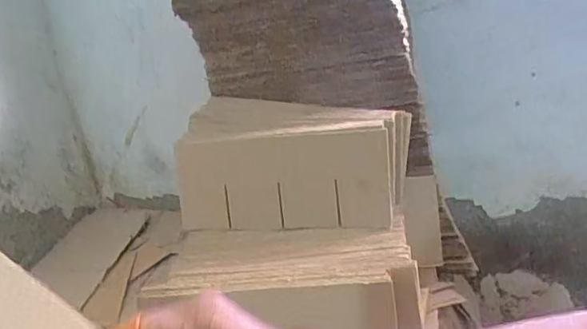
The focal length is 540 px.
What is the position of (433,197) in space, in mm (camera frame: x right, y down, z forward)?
(209, 49, 801)

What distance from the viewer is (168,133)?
107.5cm

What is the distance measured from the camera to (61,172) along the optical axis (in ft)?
3.51

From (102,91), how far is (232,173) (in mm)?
443

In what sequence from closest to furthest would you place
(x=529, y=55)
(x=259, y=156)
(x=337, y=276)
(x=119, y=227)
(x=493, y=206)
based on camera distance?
(x=337, y=276)
(x=259, y=156)
(x=529, y=55)
(x=493, y=206)
(x=119, y=227)

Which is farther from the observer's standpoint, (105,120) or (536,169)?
(105,120)

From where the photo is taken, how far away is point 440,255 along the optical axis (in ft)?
2.67

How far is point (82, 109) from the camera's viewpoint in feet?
3.56

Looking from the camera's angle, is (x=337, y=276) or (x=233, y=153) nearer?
(x=337, y=276)

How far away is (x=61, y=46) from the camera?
1.07 metres

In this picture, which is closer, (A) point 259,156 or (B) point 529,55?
(A) point 259,156

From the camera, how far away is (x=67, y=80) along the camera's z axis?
1075 millimetres

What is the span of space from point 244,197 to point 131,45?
0.43 meters

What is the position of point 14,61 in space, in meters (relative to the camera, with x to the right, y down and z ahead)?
(-0.510, -0.188, 0.984)

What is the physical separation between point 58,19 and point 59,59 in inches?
3.23

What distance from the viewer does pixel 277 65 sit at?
81.5 centimetres

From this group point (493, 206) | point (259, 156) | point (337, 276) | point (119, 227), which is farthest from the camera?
point (119, 227)

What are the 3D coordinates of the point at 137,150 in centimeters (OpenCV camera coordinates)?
(-32.3, -2.9, 111.2)

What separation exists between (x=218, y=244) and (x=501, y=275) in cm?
56.7

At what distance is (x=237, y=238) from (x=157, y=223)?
349 mm

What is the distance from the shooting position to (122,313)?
887mm

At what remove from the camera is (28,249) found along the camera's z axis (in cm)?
99.4

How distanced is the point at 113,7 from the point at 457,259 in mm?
741
